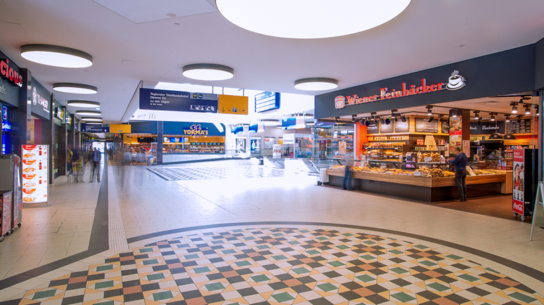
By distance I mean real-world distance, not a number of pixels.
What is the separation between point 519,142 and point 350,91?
8663 mm

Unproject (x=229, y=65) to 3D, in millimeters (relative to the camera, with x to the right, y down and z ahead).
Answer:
(-1031, -2102, 7281)

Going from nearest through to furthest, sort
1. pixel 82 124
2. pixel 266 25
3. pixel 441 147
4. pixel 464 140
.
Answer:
pixel 266 25
pixel 464 140
pixel 441 147
pixel 82 124

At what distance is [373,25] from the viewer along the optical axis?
4219 millimetres

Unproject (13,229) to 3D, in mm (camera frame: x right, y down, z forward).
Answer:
(-4212, 1249, 4926)

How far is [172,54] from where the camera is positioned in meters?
6.43

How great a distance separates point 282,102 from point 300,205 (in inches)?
440

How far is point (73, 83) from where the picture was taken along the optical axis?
954cm

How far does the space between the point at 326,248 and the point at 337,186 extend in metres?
6.91

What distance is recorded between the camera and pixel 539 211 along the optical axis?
5223 mm

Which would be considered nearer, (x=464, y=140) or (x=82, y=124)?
(x=464, y=140)

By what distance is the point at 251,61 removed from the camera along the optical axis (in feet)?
22.7

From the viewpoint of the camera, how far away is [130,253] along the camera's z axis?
401 centimetres

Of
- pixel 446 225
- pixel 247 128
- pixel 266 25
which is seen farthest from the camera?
pixel 247 128

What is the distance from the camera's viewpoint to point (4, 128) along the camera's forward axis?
7035 mm

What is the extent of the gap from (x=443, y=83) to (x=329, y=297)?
6.27 m

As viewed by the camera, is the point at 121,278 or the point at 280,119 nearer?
the point at 121,278

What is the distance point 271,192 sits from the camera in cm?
948

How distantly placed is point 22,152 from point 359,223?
25.6 ft

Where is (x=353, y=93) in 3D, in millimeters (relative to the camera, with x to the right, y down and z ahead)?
(2645, -1917, 9758)

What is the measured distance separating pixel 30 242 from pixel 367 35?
20.6 ft

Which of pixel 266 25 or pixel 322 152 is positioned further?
pixel 322 152

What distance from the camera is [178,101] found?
396 inches
